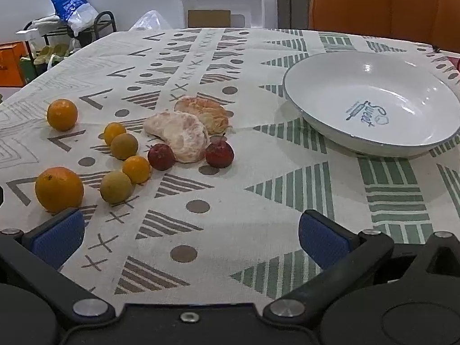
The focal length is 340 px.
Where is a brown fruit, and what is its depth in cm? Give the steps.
Pixel: (124, 145)
Opposite edges: (110, 153), (136, 139)
Size in pixels = √((136 - 110)² + (153 - 139)²) = 30 px
Physical size ≈ 3.0 cm
Distance = focal length · physical size / size in pixels = 340 · 3.0 / 30 = 34.0 cm
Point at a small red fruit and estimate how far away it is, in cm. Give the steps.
Pixel: (219, 153)
Opposite edges: (205, 154), (234, 154)
Size in pixels = 234 - 205 = 29 px
Physical size ≈ 2.6 cm
Distance = focal length · physical size / size in pixels = 340 · 2.6 / 29 = 30.5 cm
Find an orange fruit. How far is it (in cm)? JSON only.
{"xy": [59, 187], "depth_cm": 26.4}
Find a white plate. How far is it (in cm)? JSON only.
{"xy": [376, 104], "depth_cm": 35.6}
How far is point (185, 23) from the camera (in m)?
1.865
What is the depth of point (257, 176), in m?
0.292
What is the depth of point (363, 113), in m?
0.345
